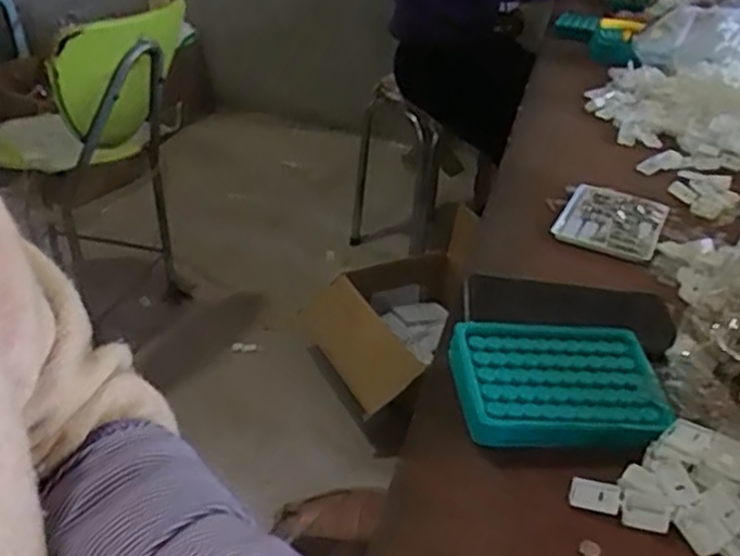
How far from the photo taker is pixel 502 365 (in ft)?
1.69

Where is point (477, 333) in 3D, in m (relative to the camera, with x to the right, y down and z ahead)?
(0.078, 0.040, 0.531)

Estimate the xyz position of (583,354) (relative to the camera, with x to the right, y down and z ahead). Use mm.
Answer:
(153, 55, 532)

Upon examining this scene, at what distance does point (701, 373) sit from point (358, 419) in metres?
1.19

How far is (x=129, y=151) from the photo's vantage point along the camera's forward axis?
5.445 ft

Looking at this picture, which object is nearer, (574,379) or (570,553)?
(570,553)

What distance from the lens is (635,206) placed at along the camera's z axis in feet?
2.64

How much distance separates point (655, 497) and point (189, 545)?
0.950ft

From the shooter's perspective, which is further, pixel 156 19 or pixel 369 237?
pixel 369 237

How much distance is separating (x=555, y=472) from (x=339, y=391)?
1.24m

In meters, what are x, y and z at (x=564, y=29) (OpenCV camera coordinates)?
(0.411, -0.523, 1.560)

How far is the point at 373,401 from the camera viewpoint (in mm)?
1521

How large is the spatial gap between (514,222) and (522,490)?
43.7 centimetres

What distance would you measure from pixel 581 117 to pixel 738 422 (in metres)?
0.76

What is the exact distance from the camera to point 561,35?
159.4 centimetres

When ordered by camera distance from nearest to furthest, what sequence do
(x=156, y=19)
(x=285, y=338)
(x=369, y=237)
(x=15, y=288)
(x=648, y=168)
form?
1. (x=15, y=288)
2. (x=648, y=168)
3. (x=156, y=19)
4. (x=285, y=338)
5. (x=369, y=237)

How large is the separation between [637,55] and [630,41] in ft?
0.19

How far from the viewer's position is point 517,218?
2.722 feet

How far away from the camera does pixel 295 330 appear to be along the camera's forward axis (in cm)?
182.6

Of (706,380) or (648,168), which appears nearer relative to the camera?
(706,380)

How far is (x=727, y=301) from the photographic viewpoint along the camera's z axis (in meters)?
0.52

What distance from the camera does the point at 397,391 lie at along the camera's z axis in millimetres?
1475

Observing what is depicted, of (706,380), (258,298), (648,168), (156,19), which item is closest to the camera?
(706,380)
